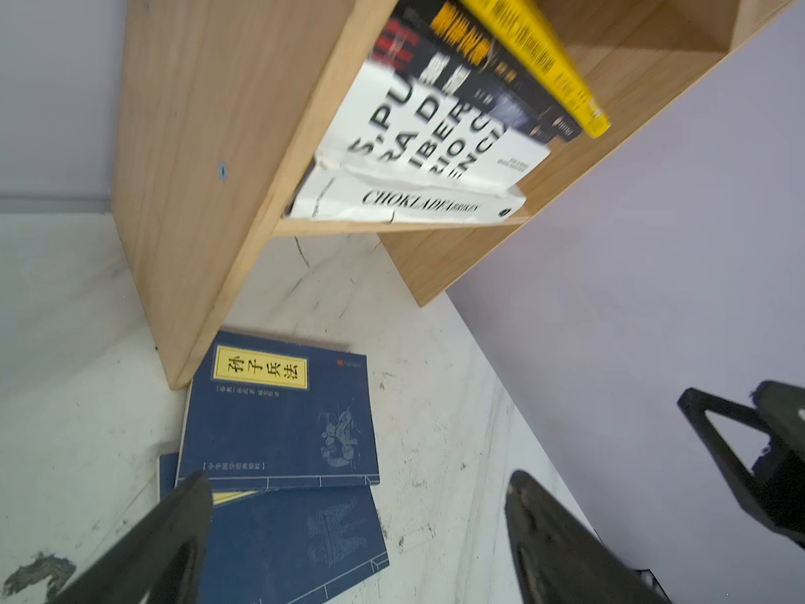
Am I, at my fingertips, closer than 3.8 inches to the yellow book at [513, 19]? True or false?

False.

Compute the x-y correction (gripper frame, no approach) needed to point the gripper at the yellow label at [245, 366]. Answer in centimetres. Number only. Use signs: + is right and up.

[-10.7, -11.1]

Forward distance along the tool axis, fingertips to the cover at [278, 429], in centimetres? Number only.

16.7

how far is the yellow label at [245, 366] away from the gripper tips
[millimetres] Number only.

254

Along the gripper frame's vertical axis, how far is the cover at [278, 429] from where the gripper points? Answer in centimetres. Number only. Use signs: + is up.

-15.1

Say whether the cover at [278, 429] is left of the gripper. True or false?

True.

